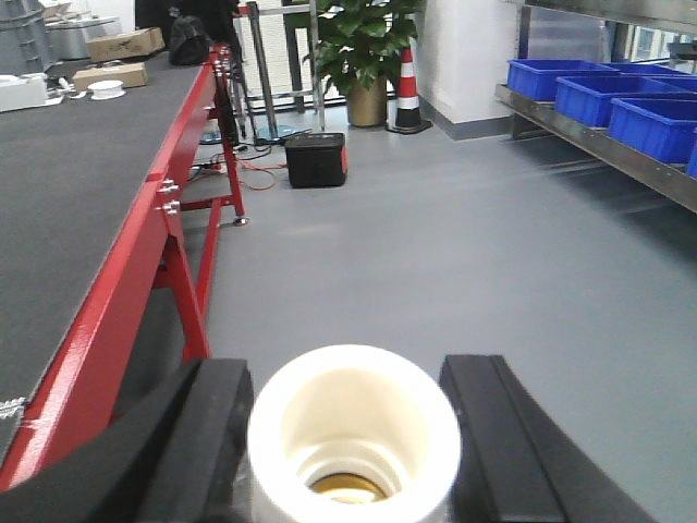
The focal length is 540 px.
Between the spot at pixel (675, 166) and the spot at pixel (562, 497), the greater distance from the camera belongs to the spot at pixel (675, 166).
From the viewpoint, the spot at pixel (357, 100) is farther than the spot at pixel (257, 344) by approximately six feet.
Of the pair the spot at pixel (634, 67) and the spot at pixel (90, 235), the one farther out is the spot at pixel (634, 67).
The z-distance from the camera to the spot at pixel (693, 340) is five feet.
